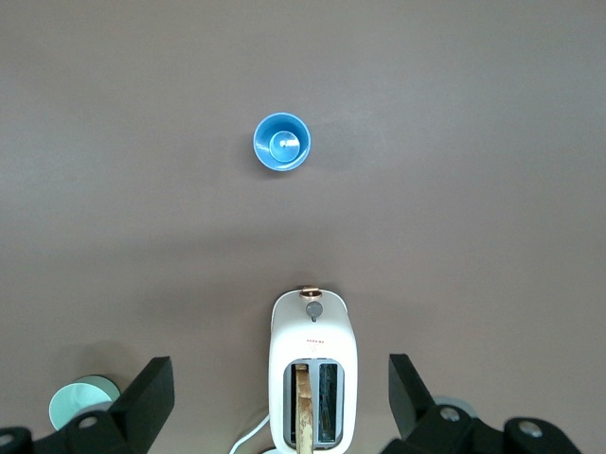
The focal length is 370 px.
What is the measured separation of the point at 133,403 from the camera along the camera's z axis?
11.5 centimetres

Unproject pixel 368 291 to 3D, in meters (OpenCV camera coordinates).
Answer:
(0.117, 0.117, 0.674)

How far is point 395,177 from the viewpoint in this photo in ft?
2.10

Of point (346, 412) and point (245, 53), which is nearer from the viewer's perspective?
point (346, 412)

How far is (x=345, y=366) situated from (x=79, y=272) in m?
0.50

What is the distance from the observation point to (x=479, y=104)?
2.035ft

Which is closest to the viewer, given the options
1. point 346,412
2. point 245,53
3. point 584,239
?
point 346,412

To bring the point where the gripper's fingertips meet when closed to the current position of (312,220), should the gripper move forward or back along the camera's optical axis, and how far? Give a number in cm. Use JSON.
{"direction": "forward", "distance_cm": 48.8}

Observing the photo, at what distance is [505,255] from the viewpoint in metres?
0.67

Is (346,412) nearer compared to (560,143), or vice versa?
(346,412)

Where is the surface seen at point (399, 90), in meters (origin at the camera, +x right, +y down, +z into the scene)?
(0.158, -0.233, 0.615)

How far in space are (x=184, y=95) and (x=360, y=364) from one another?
58.2 cm

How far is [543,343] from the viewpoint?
696 millimetres

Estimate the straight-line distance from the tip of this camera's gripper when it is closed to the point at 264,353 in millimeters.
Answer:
561

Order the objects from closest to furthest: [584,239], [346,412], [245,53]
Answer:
[346,412], [245,53], [584,239]

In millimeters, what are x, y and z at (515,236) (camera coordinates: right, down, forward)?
(381, 15, 660)

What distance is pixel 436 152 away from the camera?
0.63m

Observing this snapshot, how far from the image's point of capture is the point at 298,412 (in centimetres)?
49.2

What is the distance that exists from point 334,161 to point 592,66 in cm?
46.0

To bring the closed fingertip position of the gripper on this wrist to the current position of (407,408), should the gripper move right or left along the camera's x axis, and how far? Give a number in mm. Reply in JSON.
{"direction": "right", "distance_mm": 45}

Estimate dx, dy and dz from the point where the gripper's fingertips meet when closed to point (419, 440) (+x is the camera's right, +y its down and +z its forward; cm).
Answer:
(4.0, -0.5, -7.1)

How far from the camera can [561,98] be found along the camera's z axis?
0.62 m

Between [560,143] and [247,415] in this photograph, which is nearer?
[560,143]

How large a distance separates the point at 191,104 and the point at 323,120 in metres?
0.22

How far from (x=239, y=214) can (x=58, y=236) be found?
329mm

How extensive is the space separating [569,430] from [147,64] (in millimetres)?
1049

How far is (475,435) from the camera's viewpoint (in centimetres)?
9.9
